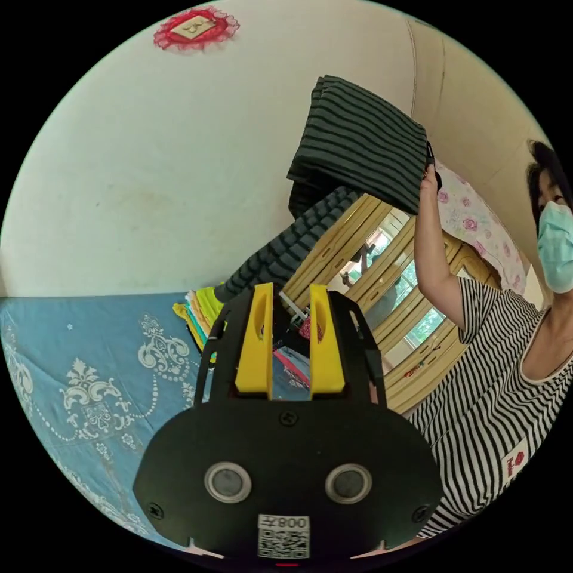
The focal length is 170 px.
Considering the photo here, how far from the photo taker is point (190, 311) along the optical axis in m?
0.701
